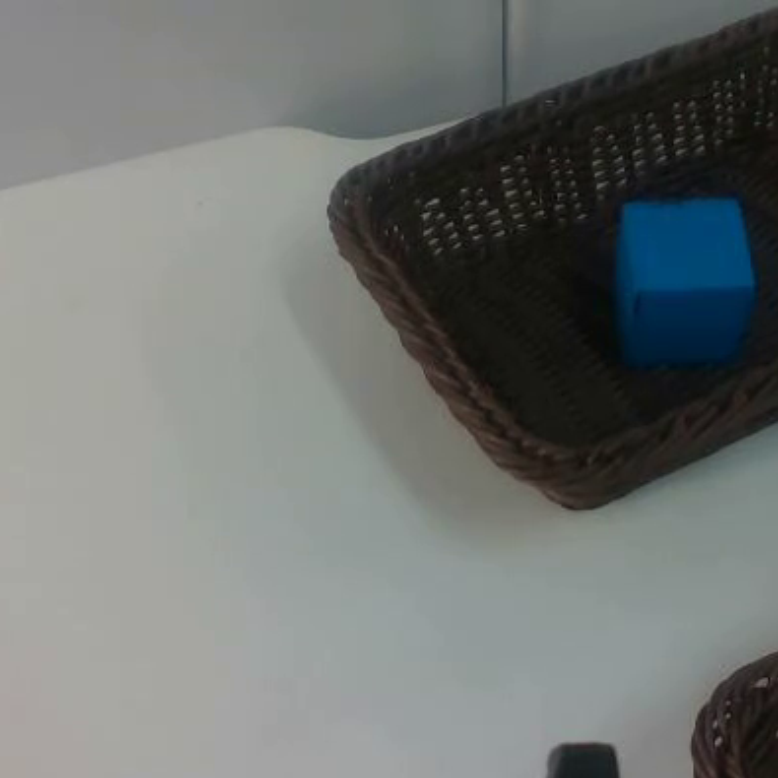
Is the blue cube near (684,264)'s width under 1 inch? No.
